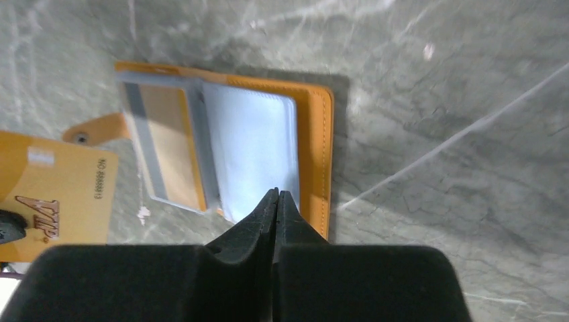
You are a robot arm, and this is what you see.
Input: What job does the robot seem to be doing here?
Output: It seems to be putting a card into an open card holder.
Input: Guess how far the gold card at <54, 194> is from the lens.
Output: around 138 mm
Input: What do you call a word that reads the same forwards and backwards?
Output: A word that reads the same both ways is called a palindrome.
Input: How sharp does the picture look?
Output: Slightly soft and blurry
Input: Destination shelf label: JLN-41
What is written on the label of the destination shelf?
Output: The destination shelf label reads JLN-41.
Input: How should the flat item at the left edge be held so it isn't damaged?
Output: Lightly by its edges, without bending
